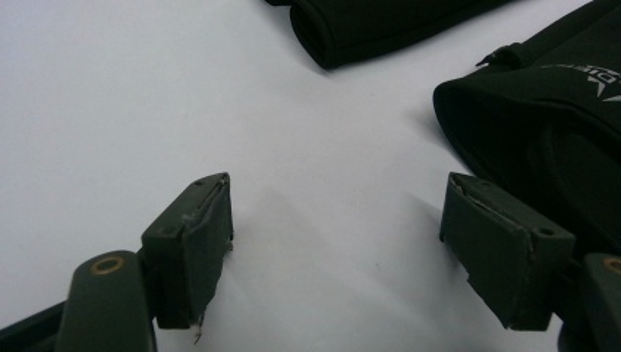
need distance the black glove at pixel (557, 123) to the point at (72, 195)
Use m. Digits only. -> 0.160
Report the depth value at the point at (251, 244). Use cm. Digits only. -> 10.6
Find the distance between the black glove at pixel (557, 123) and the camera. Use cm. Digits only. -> 8.9
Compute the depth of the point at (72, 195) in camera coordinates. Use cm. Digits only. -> 11.5
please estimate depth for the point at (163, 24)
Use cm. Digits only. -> 16.2
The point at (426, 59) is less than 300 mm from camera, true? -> yes
